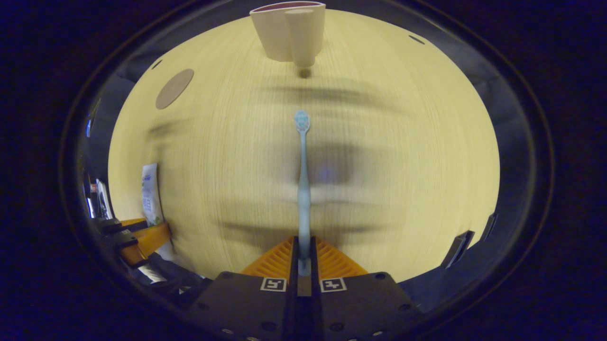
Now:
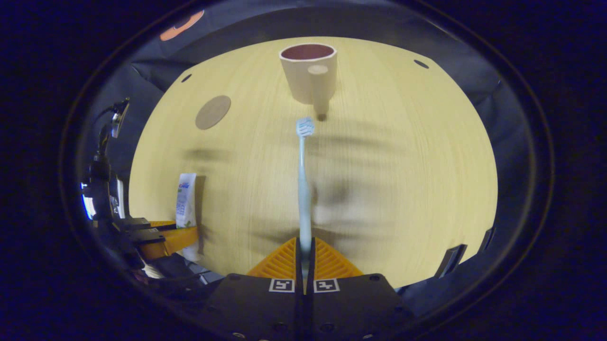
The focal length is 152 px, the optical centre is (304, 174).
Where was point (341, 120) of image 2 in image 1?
[331, 78]
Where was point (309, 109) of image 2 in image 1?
[288, 66]
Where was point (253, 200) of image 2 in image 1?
[218, 186]
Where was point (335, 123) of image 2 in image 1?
[323, 81]
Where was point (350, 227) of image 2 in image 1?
[350, 216]
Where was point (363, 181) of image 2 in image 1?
[364, 153]
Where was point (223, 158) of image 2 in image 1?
[182, 137]
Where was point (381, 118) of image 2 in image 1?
[381, 79]
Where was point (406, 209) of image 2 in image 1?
[416, 190]
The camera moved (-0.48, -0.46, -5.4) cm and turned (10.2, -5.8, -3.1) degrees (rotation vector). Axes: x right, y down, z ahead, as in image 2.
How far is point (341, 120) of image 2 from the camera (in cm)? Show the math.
Same point in image 1: (331, 78)
Lens distortion: too large to triangulate
Depth by eye: about 20.1 cm
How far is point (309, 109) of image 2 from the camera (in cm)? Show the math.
Same point in image 1: (288, 66)
Lens distortion: too large to triangulate
Depth by eye: about 21.0 cm
